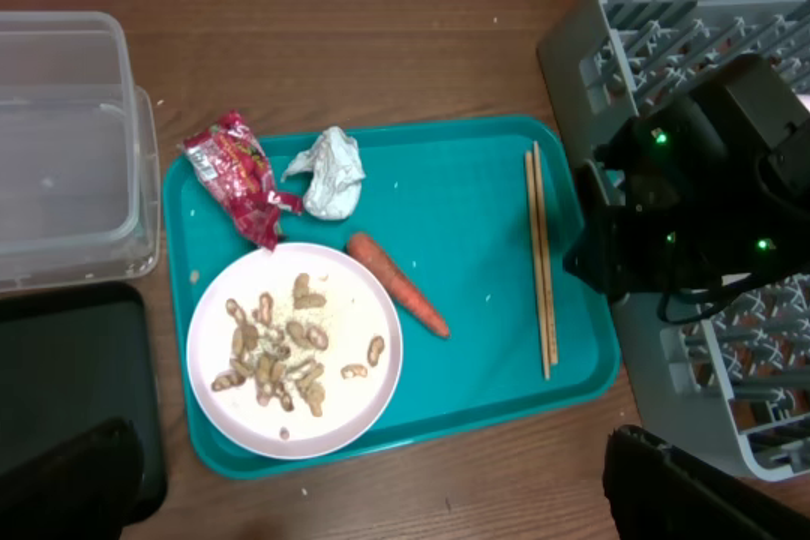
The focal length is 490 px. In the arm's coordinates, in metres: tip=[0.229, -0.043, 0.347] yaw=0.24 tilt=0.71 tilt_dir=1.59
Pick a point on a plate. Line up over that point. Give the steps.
Plate: at (354, 317)
Where the gripper would land: (298, 400)
Gap right in the picture: about 0.048 m
Gap up in the picture: about 0.075 m
Picture right, in the arm's axes = (cos(yaw), sin(yaw)) = (cos(0.24), sin(0.24)) = (0.971, 0.238)
Picture up, in the arm's axes = (-sin(yaw), cos(yaw)) = (-0.238, 0.971)
Move = gap right * picture right + gap up * picture up = 0.048 * (0.971, 0.238) + 0.075 * (-0.238, 0.971) = (0.029, 0.084) m
Target = tip + move = (0.229, -0.043) + (0.029, 0.084) = (0.258, 0.041) m
Distance to move = sqrt(0.029^2 + 0.084^2) = 0.089 m
Lined up to begin with (within 0.02 m)? 0.089 >= 0.02, so no
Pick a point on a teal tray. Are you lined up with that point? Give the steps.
Teal tray: at (441, 210)
Where the gripper would land: (298, 400)
Gap right in the picture: about 0.137 m
Gap up in the picture: about 0.189 m
Picture right, in the arm's axes = (cos(yaw), sin(yaw)) = (cos(0.24), sin(0.24)) = (0.971, 0.238)
Picture up, in the arm's axes = (-sin(yaw), cos(yaw)) = (-0.238, 0.971)
Move = gap right * picture right + gap up * picture up = 0.137 * (0.971, 0.238) + 0.189 * (-0.238, 0.971) = (0.088, 0.216) m
Target = tip + move = (0.229, -0.043) + (0.088, 0.216) = (0.317, 0.173) m
Distance to move = sqrt(0.088^2 + 0.216^2) = 0.233 m
Lined up (within 0.02 m)? 0.233 >= 0.02, so no
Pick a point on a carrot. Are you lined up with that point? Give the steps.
Carrot: at (365, 249)
Where the gripper would land: (298, 400)
Gap right in the picture: about 0.054 m
Gap up in the picture: about 0.135 m
Picture right, in the arm's axes = (cos(yaw), sin(yaw)) = (cos(0.24), sin(0.24)) = (0.971, 0.238)
Picture up, in the arm's axes = (-sin(yaw), cos(yaw)) = (-0.238, 0.971)
Move = gap right * picture right + gap up * picture up = 0.054 * (0.971, 0.238) + 0.135 * (-0.238, 0.971) = (0.020, 0.144) m
Target = tip + move = (0.229, -0.043) + (0.020, 0.144) = (0.249, 0.101) m
Distance to move = sqrt(0.020^2 + 0.144^2) = 0.145 m
Lined up (within 0.02 m)? 0.145 >= 0.02, so no
